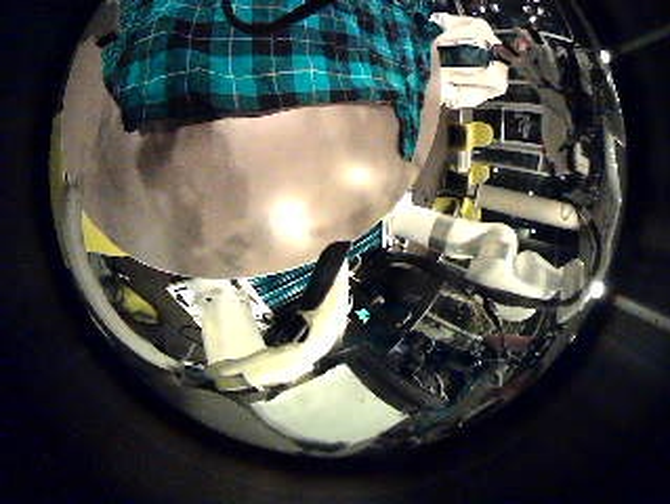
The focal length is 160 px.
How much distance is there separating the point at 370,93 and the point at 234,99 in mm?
165

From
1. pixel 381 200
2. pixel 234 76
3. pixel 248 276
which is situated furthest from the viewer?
pixel 381 200

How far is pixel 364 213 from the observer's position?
0.842ft

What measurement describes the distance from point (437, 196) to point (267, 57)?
3103 mm

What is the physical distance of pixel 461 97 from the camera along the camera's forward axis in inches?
14.58

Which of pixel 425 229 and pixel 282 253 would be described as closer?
pixel 282 253

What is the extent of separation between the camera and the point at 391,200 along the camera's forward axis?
0.947 feet

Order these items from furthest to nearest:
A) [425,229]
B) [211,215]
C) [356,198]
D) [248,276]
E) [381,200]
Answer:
[425,229]
[381,200]
[356,198]
[248,276]
[211,215]

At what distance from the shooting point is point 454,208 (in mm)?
2228

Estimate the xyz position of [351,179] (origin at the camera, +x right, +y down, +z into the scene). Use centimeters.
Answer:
(2.4, -9.7, 20.4)

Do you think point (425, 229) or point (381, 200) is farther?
point (425, 229)

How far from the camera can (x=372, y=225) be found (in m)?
0.29

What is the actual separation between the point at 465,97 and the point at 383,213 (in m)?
0.81

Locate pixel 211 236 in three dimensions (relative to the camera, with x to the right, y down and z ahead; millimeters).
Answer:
(-124, -2, 143)

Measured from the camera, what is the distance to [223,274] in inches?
6.89

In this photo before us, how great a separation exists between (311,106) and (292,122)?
3.1 centimetres

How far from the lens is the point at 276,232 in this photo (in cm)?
18.3

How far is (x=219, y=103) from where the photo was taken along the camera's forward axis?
6.6cm

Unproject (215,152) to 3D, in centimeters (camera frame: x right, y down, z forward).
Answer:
(-10.9, -7.3, 10.0)

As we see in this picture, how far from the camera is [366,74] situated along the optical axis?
0.371 feet

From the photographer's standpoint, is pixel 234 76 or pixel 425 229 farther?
pixel 425 229

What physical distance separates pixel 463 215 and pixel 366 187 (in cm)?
358.7

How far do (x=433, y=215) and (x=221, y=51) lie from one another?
18.36 inches
